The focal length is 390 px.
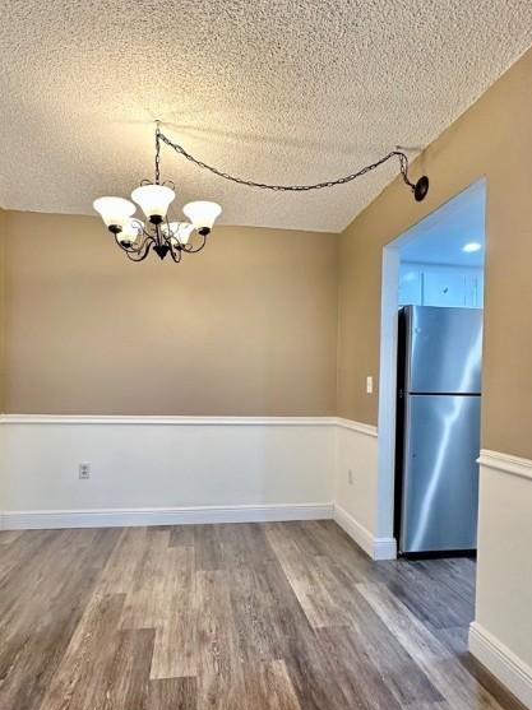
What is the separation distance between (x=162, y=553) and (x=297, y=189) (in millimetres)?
2622

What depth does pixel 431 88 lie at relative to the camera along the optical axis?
6.02ft

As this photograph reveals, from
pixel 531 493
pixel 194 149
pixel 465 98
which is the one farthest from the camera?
pixel 194 149

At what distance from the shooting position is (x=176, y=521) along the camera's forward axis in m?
3.07

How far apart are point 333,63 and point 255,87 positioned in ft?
1.12

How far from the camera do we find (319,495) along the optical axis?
3322 mm

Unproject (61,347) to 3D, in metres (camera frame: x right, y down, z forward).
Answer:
(-1.65, -0.05, 3.07)

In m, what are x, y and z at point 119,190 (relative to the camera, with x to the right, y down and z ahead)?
(-1.01, -1.11, 2.73)

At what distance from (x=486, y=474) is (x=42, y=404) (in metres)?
3.05

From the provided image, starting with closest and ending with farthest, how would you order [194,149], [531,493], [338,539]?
[531,493], [194,149], [338,539]

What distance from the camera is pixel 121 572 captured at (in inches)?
88.8

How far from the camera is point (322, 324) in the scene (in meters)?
3.48

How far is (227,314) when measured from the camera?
3.31m

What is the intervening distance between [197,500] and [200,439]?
511 mm

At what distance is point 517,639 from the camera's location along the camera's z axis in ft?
4.79

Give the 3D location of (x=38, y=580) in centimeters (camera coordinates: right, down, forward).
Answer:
(-135, 134, 213)

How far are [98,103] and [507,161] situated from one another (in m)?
1.81

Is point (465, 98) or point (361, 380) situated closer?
point (465, 98)

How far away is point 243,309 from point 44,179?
166cm

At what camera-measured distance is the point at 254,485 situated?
10.6 ft

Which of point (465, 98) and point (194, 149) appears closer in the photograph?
point (465, 98)

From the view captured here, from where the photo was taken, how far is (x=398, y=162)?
2440mm

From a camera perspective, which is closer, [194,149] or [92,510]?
[194,149]
